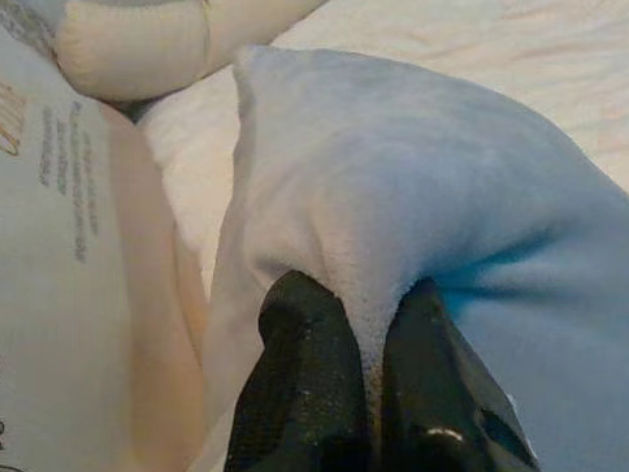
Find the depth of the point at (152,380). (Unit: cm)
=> about 36.9 centimetres
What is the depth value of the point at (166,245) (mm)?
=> about 591 millimetres
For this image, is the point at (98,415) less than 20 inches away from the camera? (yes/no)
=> yes
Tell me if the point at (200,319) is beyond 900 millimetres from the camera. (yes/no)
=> no
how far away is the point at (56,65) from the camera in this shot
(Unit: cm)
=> about 78.8 centimetres
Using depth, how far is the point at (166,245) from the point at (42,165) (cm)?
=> about 15.6 centimetres
